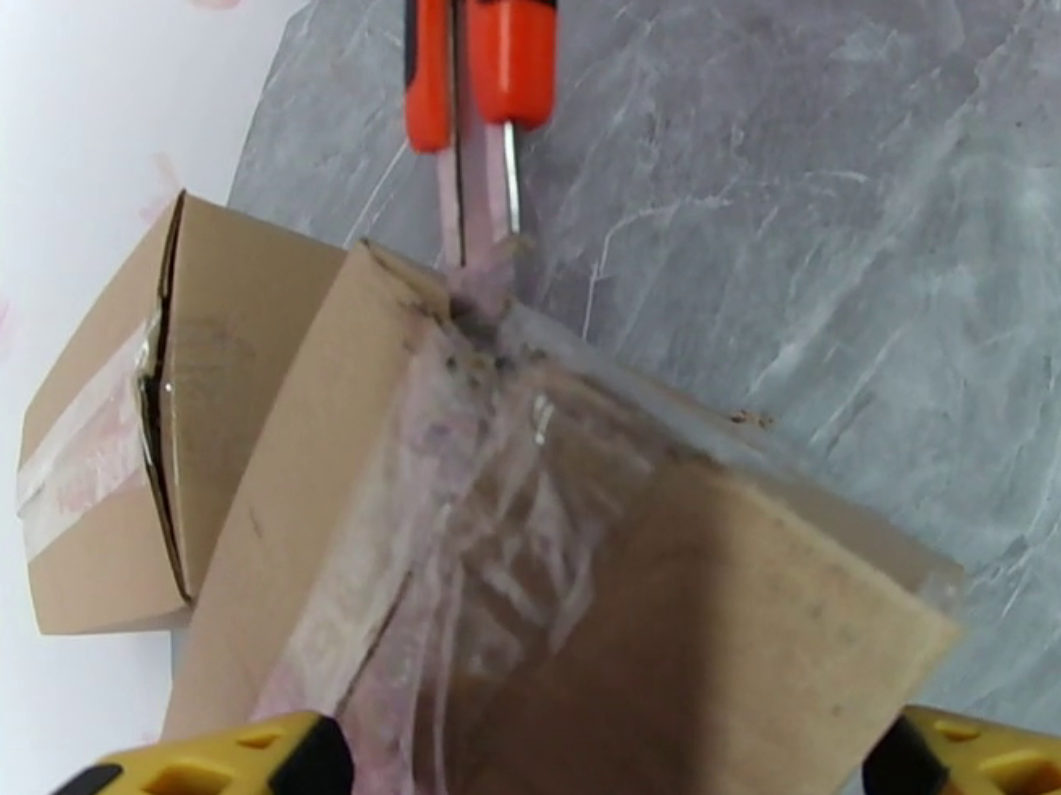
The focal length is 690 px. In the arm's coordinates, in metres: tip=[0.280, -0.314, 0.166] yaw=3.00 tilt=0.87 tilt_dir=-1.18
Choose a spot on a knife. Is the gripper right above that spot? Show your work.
Knife: pixel (481, 54)
Where the gripper would land: (630, 749)
Gap right in the image ≈ -0.006 m
Gap up in the image ≈ 0.099 m
Image right, in the arm's axes = (cos(yaw), sin(yaw)) = (cos(3.00), sin(3.00)) = (-0.990, 0.141)
Image up, in the arm's axes = (-sin(yaw), cos(yaw)) = (-0.141, -0.990)
Move = gap right × image right + gap up × image up = -0.006 × (-0.990, 0.141) + 0.099 × (-0.141, -0.990) = (-0.008, -0.099) m
Goal = tip + move = (0.280, -0.314) + (-0.008, -0.099) = (0.272, -0.413) m
Distance to move = √((-0.008)² + (-0.099)²) = 0.099 m
Lined up (within 0.02 m)? 0.099 ≥ 0.02, so no
